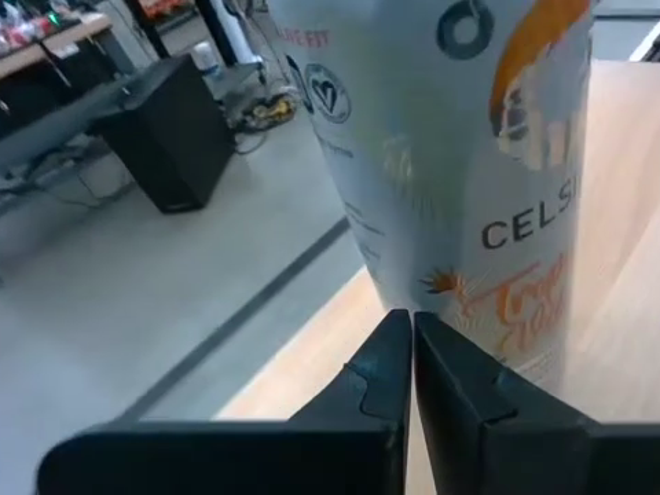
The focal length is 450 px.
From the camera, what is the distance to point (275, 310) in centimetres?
162.9

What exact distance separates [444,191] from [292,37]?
3.8 centimetres

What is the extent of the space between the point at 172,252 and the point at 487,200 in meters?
2.132

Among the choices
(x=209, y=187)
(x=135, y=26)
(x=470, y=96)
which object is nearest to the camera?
(x=470, y=96)

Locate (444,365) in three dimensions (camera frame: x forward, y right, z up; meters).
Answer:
(0.074, 0.020, -0.020)

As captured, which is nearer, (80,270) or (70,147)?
(80,270)

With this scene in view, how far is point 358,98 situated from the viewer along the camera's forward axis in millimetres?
75

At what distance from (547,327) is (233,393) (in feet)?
4.704

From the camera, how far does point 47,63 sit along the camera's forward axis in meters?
2.221

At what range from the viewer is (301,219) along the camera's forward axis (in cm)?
196.3

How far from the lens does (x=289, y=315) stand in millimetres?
1593

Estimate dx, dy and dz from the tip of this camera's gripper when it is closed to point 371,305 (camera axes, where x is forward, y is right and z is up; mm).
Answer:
(102, 0, -8)

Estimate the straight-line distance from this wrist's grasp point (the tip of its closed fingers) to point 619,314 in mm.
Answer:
110

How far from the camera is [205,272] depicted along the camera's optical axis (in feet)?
6.251

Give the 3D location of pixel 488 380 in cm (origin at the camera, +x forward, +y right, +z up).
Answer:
(6.7, 2.5, -2.1)

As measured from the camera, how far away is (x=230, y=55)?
3150 millimetres

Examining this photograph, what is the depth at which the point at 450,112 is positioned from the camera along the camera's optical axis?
7.3 centimetres

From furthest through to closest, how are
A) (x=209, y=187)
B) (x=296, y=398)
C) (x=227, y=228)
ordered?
1. (x=209, y=187)
2. (x=227, y=228)
3. (x=296, y=398)

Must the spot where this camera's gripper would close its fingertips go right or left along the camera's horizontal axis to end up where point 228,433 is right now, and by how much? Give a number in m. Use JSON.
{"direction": "left", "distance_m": 0.028}

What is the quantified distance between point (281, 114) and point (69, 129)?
1.092m

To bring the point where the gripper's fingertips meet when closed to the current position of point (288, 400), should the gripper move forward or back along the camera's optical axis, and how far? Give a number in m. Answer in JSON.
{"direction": "forward", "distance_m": 0.080}

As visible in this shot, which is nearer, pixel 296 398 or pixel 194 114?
pixel 296 398

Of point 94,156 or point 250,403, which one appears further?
point 94,156

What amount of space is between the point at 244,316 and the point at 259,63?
2121 millimetres

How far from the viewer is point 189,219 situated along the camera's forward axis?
88.28 inches

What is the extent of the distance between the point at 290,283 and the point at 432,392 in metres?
1.629

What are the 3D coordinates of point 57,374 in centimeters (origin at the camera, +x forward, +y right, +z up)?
(175.9, -102.1, -48.0)
